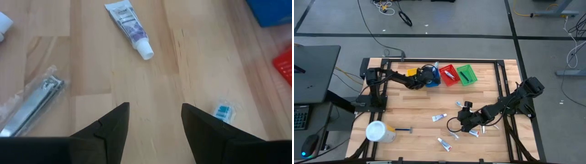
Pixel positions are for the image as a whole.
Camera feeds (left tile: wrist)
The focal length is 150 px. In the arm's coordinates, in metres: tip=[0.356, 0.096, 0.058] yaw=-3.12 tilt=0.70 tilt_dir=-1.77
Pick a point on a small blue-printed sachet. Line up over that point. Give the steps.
Small blue-printed sachet: pixel (223, 111)
Going straight down, the gripper lands at: (143, 117)
Error right in the picture ≈ 0.097 m
Error up in the picture ≈ 0.007 m
Picture right, in the arm's axes = (cos(yaw), sin(yaw)) = (cos(-3.12), sin(-3.12)) = (-1.000, -0.022)
Picture up, in the arm's axes = (-sin(yaw), cos(yaw)) = (0.022, -1.000)
Move = error right × picture right + error up × picture up = 0.097 × (-1.000, -0.022) + 0.007 × (0.022, -1.000) = (-0.097, -0.009) m
New position = tip + move = (0.356, 0.096) + (-0.097, -0.009) = (0.259, 0.087) m
Distance to move = √((-0.097)² + (-0.009)²) = 0.097 m
Lined up before the move (within 0.02 m)? 0.097 ≥ 0.02, so no
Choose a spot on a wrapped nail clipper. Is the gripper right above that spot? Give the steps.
Wrapped nail clipper: pixel (32, 105)
Going straight down, the gripper lands at: (143, 117)
Error right in the picture ≈ -0.116 m
Error up in the picture ≈ 0.010 m
Picture right, in the arm's axes = (cos(yaw), sin(yaw)) = (cos(-3.12), sin(-3.12)) = (-1.000, -0.022)
Picture up, in the arm's axes = (-sin(yaw), cos(yaw)) = (0.022, -1.000)
Move = error right × picture right + error up × picture up = -0.116 × (-1.000, -0.022) + 0.010 × (0.022, -1.000) = (0.116, -0.007) m
New position = tip + move = (0.356, 0.096) + (0.116, -0.007) = (0.472, 0.089) m
Distance to move = √(0.116² + (-0.007)²) = 0.116 m
Lined up (within 0.02 m)? 0.116 ≥ 0.02, so no
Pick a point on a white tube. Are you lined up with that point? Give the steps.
White tube: pixel (130, 23)
Going straight down, the gripper lands at: (143, 117)
Error right in the picture ≈ -0.021 m
Error up in the picture ≈ 0.118 m
Picture right, in the arm's axes = (cos(yaw), sin(yaw)) = (cos(-3.12), sin(-3.12)) = (-1.000, -0.022)
Picture up, in the arm's axes = (-sin(yaw), cos(yaw)) = (0.022, -1.000)
Move = error right × picture right + error up × picture up = -0.021 × (-1.000, -0.022) + 0.118 × (0.022, -1.000) = (0.024, -0.118) m
New position = tip + move = (0.356, 0.096) + (0.024, -0.118) = (0.380, -0.022) m
Distance to move = √(0.024² + (-0.118)²) = 0.120 m
Lined up (within 0.02 m)? 0.120 ≥ 0.02, so no
